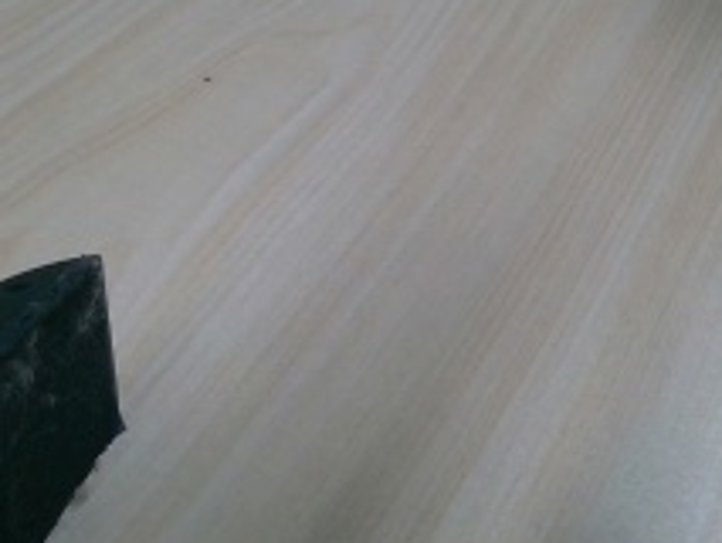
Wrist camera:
1. Depth comparison between the point at 669,320 and the point at 574,79: which is farther? Use a full sentence.
Of the pair the point at 669,320 and the point at 574,79, the one farther out is the point at 574,79.
2. Depth estimate for the point at 205,89, please. Use a full sentence.
Along the camera's viewing axis, the point at 205,89 is 19.5 cm out.
3. From the point at 574,79, how far is the point at 164,476? Use a full sentence.
Measured in 3D, the distance from the point at 574,79 to the point at 164,476 is 14.7 cm.
4. How much further from the camera does the point at 279,1 appear to be than the point at 164,476? Use a full sentence.
The additional distance from the camera to the point at 279,1, beyond the point at 164,476, is 8.2 cm.
5. Check if the point at 486,276 is closer to camera than the point at 127,534.
no
